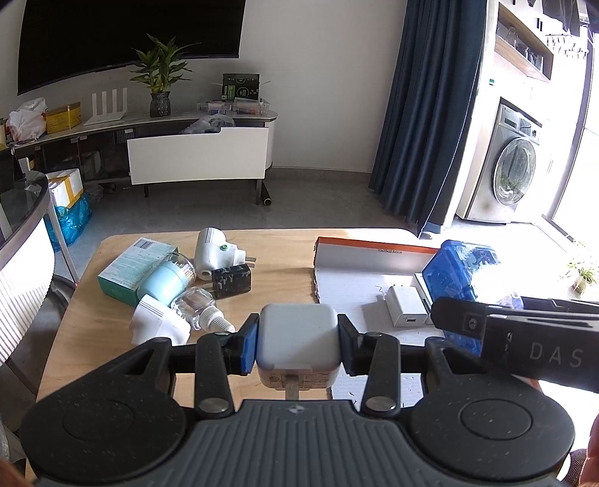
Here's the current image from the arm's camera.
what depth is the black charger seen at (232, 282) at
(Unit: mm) 318
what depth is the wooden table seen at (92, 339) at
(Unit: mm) 239
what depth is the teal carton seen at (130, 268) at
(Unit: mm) 301
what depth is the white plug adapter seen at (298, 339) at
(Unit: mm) 119
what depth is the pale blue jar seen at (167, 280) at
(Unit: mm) 282
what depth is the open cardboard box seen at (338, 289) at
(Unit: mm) 360
